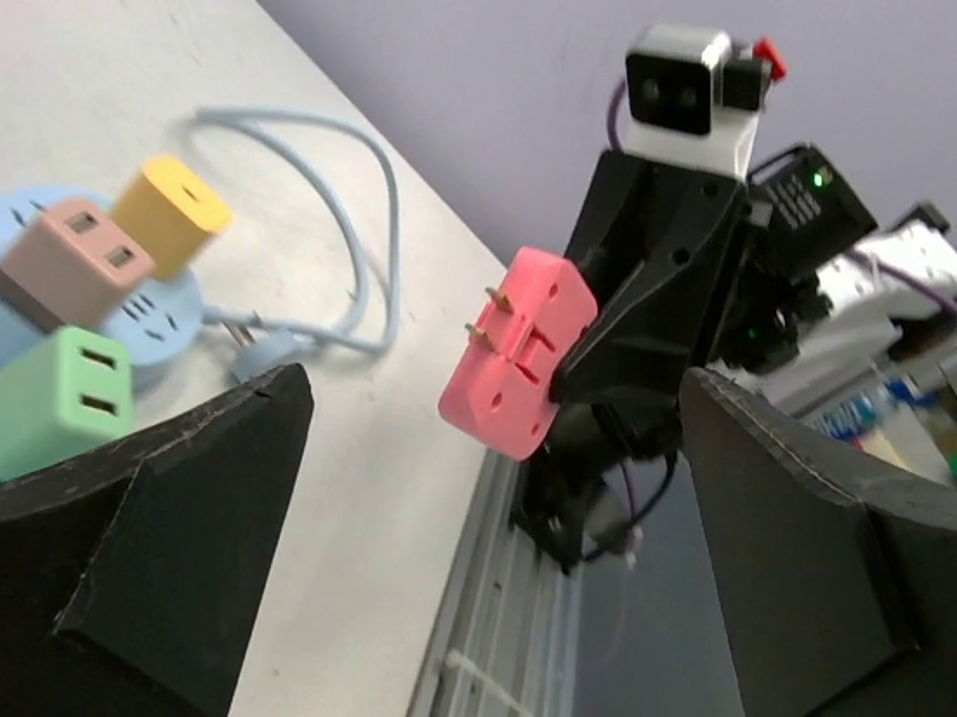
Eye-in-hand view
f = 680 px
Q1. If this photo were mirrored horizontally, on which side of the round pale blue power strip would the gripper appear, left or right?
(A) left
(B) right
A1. A

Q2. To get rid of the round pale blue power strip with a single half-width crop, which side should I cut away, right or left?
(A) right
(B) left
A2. B

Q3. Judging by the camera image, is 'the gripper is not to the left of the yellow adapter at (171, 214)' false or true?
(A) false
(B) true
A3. B

